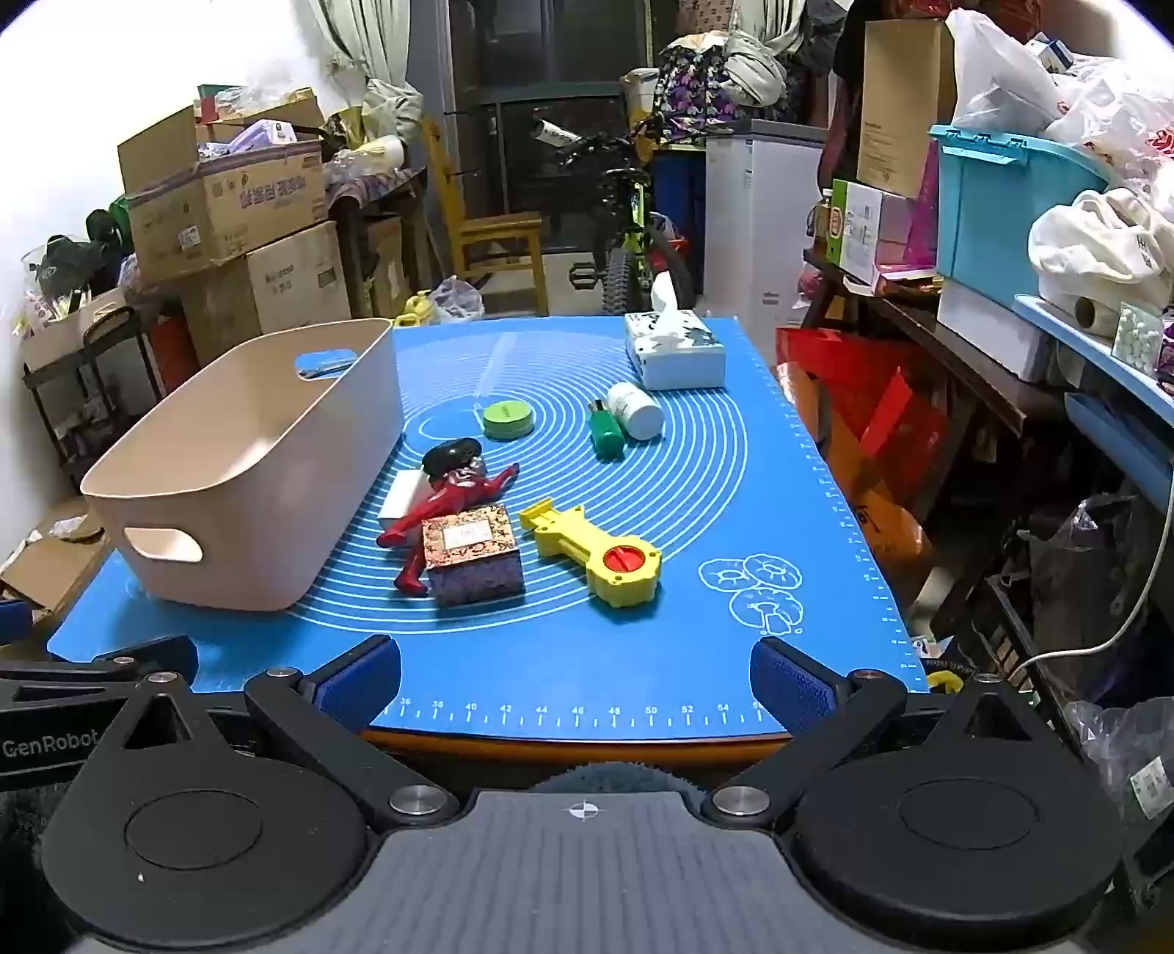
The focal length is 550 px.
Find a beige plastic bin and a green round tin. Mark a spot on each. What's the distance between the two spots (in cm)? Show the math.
Beige plastic bin: pixel (249, 470), depth ≈ 28.0 cm
Green round tin: pixel (507, 419), depth ≈ 51.8 cm
Difference in the image plane ≈ 14.0 cm
Depth difference = 51.8 − 28.0 = 23.8 cm
Distance = √(difference in the image plane² + depth difference²) = √(14.0² + 23.8²) = 27.6 cm
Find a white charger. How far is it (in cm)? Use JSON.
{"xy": [401, 496], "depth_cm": 38.9}
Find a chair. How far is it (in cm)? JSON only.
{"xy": [492, 235], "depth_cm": 200.5}
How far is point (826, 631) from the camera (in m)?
0.322
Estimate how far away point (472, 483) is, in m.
0.430
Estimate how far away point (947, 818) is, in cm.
4.7
